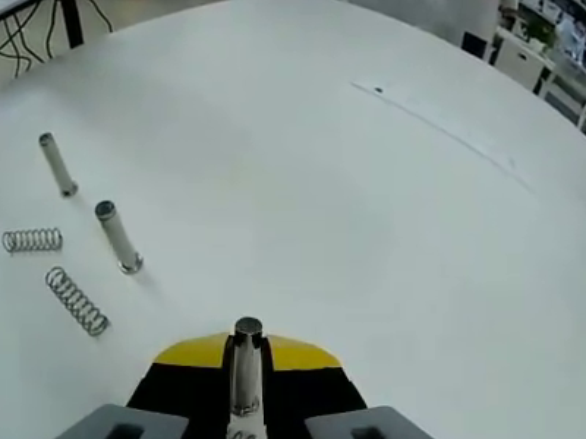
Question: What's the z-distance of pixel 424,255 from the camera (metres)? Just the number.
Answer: 0.230

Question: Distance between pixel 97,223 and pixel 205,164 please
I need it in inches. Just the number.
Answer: 4.1

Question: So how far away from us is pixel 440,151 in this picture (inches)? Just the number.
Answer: 13.0

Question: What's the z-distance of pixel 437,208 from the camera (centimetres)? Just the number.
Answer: 26.6

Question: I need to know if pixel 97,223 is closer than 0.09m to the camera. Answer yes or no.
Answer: no

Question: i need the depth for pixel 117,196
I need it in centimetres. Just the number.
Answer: 21.5

